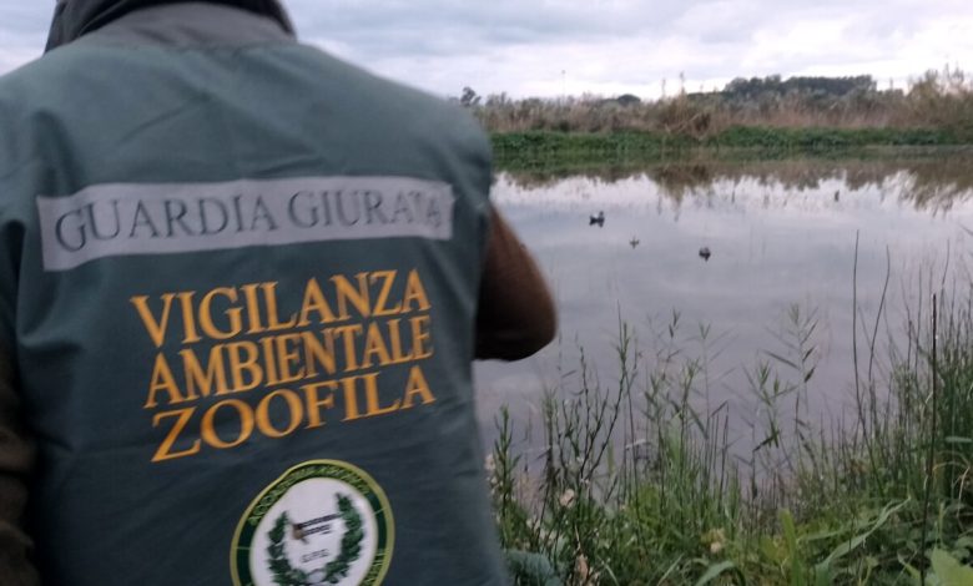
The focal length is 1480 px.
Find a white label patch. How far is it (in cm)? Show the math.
Position in the image: (236, 215)
Endpoints: (41, 226), (453, 203)
Size in the image = √((453 - 41)² + (226 - 203)²) = 413 px
Real size ≈ 34.0 cm
Depth = focal length · real size / size in the image = 1480 · 34.0 / 413 = 121.8 cm
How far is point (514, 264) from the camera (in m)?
1.427
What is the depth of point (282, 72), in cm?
128.0
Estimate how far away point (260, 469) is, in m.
1.213
